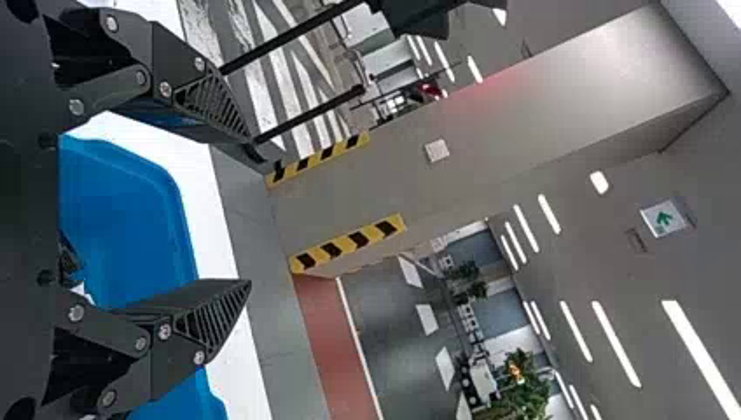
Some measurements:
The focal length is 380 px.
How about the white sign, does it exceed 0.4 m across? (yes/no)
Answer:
no
